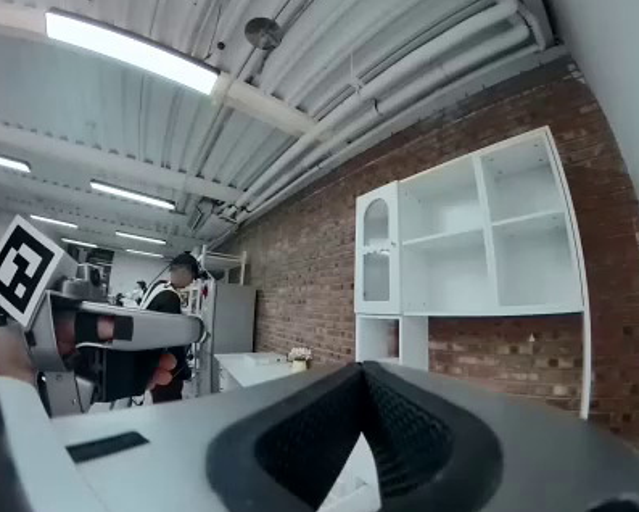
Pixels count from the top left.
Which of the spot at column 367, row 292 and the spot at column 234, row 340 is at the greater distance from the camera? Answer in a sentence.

Between the spot at column 367, row 292 and the spot at column 234, row 340, the more distant from the lens is the spot at column 234, row 340.

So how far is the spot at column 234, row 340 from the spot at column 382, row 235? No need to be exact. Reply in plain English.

Straight-line distance, the spot at column 234, row 340 to the spot at column 382, row 235: 224 cm.

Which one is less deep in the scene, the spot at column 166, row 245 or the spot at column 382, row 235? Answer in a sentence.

In the depth comparison of the spot at column 166, row 245 and the spot at column 382, row 235, the closer one is the spot at column 382, row 235.

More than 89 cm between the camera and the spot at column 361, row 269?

Yes

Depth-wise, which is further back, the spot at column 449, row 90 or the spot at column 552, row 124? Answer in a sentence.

Comparing the spot at column 449, row 90 with the spot at column 552, row 124, the object at greater depth is the spot at column 449, row 90.

